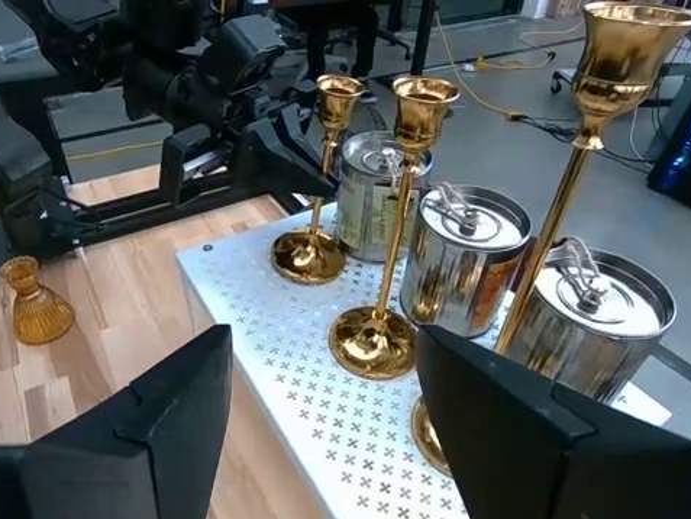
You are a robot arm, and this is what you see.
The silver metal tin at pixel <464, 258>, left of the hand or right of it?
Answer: I'd say right.
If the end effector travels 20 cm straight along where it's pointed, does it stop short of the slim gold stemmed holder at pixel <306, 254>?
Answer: yes
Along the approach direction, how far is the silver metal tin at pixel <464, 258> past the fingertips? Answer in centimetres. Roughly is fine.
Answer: 19 cm along the approach axis.
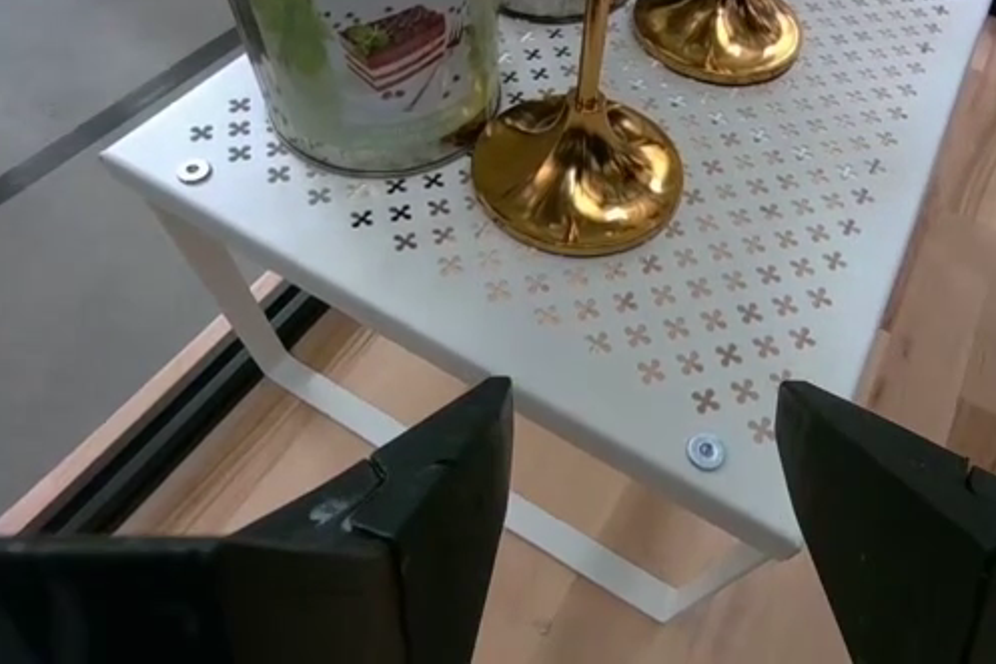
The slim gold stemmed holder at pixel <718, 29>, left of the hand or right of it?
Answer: I'd say right.
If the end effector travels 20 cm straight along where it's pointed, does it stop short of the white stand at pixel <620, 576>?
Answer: no
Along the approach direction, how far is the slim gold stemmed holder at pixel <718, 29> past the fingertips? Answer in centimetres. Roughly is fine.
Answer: 17 cm along the approach axis.
